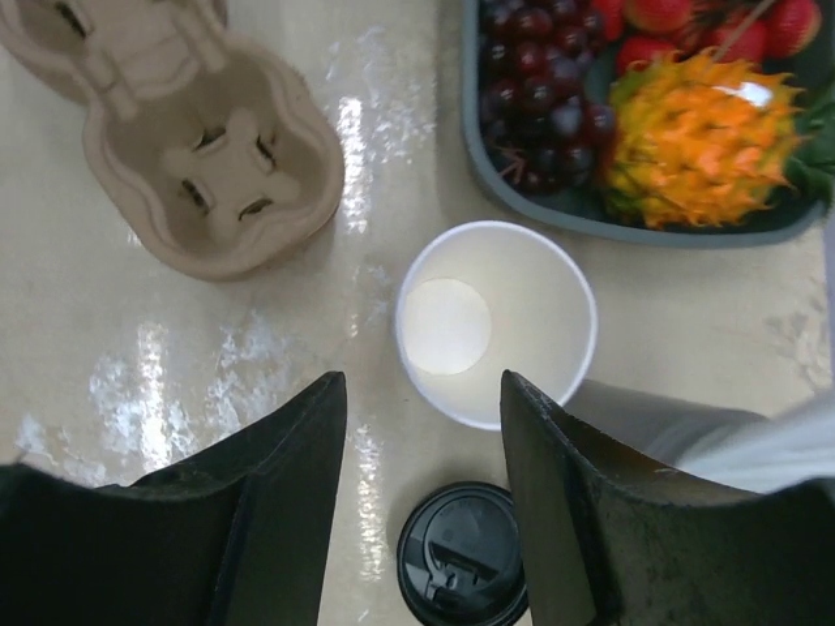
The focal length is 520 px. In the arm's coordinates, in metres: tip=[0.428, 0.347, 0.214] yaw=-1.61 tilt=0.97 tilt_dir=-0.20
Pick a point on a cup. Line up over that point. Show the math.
Cup: at (476, 331)
Going straight down, the gripper lands at: (360, 368)
Error right in the image ≈ 0.070 m
Error up in the image ≈ 0.024 m
Image right, in the arm's axes = (cos(yaw), sin(yaw)) = (cos(-1.61), sin(-1.61)) = (-0.039, -0.999)
Image up, in the arm's axes = (-sin(yaw), cos(yaw)) = (0.999, -0.039)
Move = error right * image right + error up * image up = 0.070 * (-0.039, -0.999) + 0.024 * (0.999, -0.039) = (0.021, -0.071) m
New position = tip + move = (0.428, 0.347) + (0.021, -0.071) = (0.449, 0.276) m
Distance to move = sqrt(0.021^2 + (-0.071)^2) = 0.074 m
Lined up to begin with (within 0.02 m)? 0.074 >= 0.02, so no
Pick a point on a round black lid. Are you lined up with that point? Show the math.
Round black lid: at (459, 554)
Going straight down, the gripper lands at: (360, 368)
Error right in the image ≈ 0.062 m
Error up in the image ≈ -0.118 m
Image right, in the arm's axes = (cos(yaw), sin(yaw)) = (cos(-1.61), sin(-1.61)) = (-0.039, -0.999)
Image up, in the arm's axes = (-sin(yaw), cos(yaw)) = (0.999, -0.039)
Move = error right * image right + error up * image up = 0.062 * (-0.039, -0.999) + (-0.118) * (0.999, -0.039) = (-0.120, -0.057) m
New position = tip + move = (0.428, 0.347) + (-0.120, -0.057) = (0.308, 0.290) m
Distance to move = sqrt((-0.120)^2 + (-0.057)^2) = 0.133 m
Lined up (within 0.02 m)? 0.133 >= 0.02, so no
